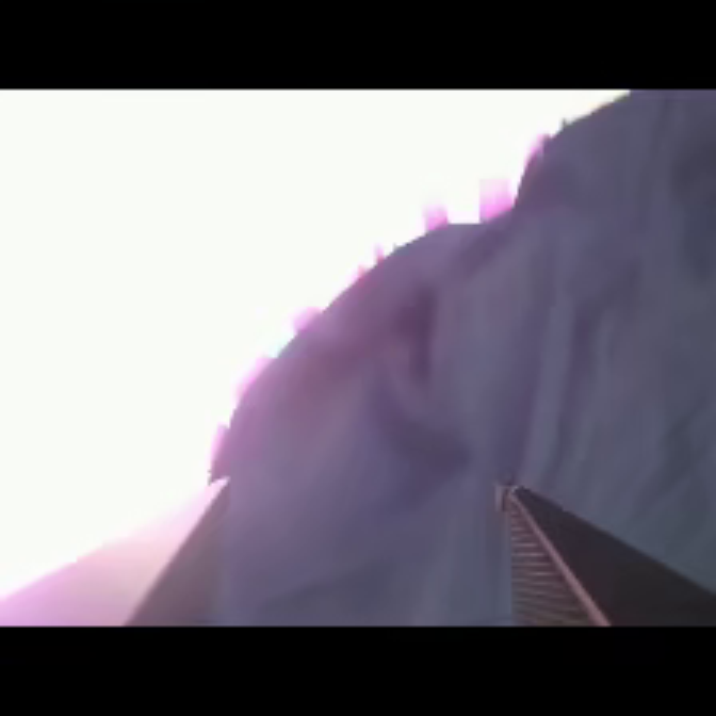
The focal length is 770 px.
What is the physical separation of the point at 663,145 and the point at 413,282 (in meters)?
0.128

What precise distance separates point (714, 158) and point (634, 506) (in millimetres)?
156

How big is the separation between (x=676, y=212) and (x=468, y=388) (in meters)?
0.123

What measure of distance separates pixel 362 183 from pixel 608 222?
0.113 m

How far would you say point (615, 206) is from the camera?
313 millimetres

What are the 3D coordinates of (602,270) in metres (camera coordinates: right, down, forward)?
(0.110, -0.041, 0.315)

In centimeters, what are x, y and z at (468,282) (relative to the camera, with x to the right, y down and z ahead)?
(5.1, -3.3, 28.9)

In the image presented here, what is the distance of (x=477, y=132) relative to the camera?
27.9 centimetres

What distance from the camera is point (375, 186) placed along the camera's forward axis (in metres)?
0.266

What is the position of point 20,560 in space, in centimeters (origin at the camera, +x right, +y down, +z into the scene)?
(-9.8, 6.0, 24.0)

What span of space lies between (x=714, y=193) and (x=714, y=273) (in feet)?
0.112

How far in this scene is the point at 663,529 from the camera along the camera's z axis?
0.364m

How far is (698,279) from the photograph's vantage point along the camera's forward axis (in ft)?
1.097

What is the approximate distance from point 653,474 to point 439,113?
0.195 metres

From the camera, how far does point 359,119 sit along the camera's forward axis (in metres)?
0.259

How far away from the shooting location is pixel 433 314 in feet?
0.933

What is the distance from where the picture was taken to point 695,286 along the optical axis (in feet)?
1.097

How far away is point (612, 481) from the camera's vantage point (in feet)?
1.121
